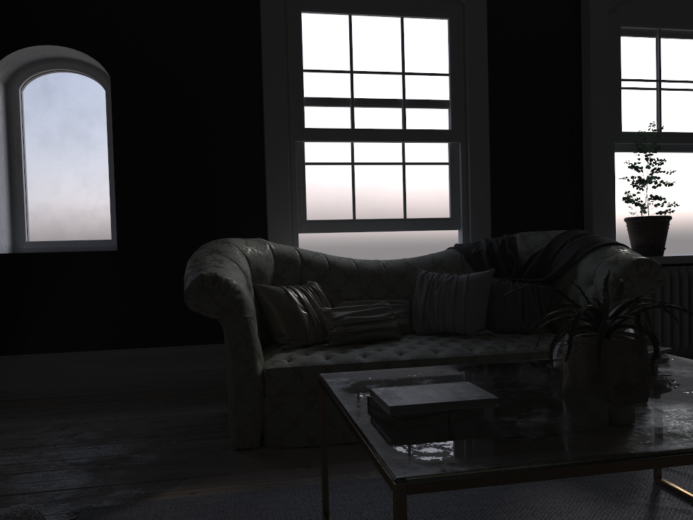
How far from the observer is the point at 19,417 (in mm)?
3937

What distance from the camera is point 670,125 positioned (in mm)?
5327

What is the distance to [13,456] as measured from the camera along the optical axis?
314 cm

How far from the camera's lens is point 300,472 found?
2.80m

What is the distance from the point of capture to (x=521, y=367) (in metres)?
2.28

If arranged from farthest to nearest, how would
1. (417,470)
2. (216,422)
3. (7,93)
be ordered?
(7,93) > (216,422) > (417,470)

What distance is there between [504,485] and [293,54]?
3.52 metres

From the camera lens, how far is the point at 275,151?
4.63 meters

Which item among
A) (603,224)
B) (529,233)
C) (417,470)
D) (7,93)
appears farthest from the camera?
(603,224)

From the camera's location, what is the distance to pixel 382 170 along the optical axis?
491cm

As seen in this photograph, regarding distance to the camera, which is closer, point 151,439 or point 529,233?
point 151,439

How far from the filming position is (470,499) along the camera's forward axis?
2434mm

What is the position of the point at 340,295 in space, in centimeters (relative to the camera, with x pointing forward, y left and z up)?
(415, 4, -16)

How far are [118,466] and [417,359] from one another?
5.37ft

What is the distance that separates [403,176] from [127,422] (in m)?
2.78

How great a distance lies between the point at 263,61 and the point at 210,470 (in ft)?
10.1

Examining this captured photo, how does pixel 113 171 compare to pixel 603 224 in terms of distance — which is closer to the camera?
pixel 113 171

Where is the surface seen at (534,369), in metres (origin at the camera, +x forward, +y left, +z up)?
(2.24, -0.70, -0.36)

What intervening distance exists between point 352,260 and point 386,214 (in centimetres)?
75

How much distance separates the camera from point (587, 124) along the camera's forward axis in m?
5.18

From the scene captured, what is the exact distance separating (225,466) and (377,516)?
0.93 m

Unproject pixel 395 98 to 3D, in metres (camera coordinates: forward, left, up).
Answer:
(4.85, -0.40, 1.40)

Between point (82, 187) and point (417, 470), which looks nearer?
point (417, 470)
